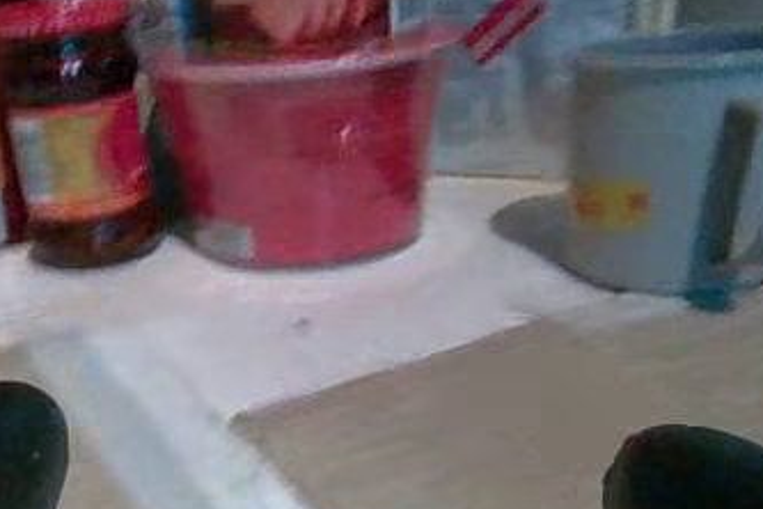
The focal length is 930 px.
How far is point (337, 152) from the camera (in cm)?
35.1
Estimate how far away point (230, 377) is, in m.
0.303
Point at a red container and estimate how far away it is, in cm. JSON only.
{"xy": [301, 150], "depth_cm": 35.0}
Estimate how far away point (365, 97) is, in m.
0.341
